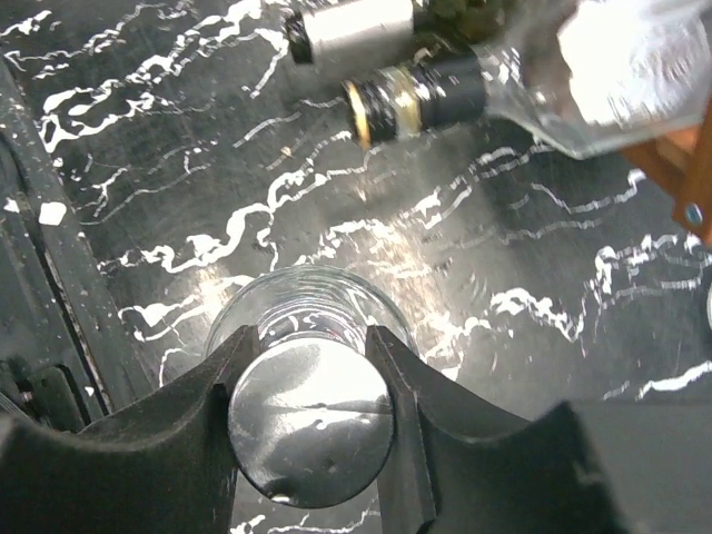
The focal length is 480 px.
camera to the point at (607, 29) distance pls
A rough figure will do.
About 18 centimeters.
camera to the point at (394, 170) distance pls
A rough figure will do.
About 35 centimeters.
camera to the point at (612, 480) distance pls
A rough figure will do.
About 3 centimeters.
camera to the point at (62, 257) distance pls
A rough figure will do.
About 34 centimeters.
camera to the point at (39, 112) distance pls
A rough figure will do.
About 35 centimeters.
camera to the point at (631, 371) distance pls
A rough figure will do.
About 35 centimeters.
